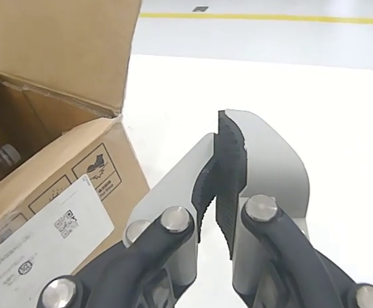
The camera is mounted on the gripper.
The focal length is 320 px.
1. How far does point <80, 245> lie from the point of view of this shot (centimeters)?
28.7 centimeters.
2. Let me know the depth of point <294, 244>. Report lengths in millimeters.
76 millimeters.
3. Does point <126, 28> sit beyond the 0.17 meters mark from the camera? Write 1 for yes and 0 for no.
1
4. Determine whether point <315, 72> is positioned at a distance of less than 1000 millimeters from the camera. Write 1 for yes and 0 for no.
1
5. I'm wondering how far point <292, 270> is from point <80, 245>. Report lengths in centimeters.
25.1 centimeters.
